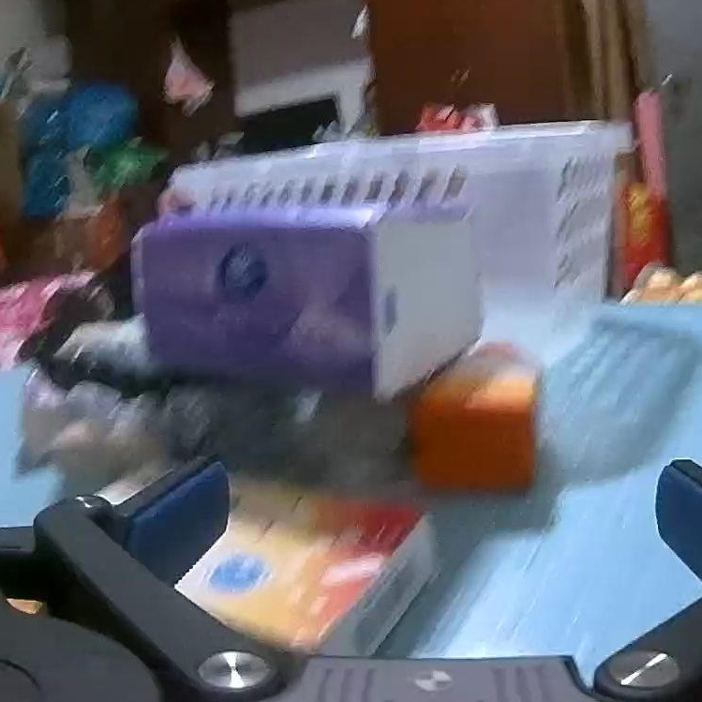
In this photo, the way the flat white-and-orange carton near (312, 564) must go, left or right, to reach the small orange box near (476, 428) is right.
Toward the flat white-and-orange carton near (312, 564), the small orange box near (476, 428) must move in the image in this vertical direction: down.
